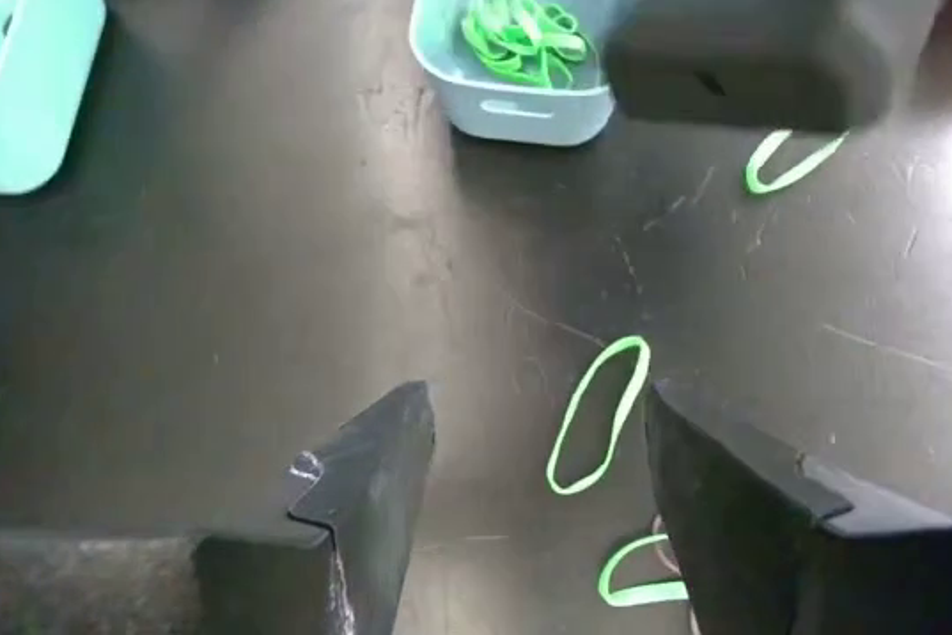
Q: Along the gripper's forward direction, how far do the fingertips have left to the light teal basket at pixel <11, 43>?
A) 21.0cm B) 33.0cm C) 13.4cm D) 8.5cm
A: A
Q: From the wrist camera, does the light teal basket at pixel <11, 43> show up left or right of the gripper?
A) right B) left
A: B
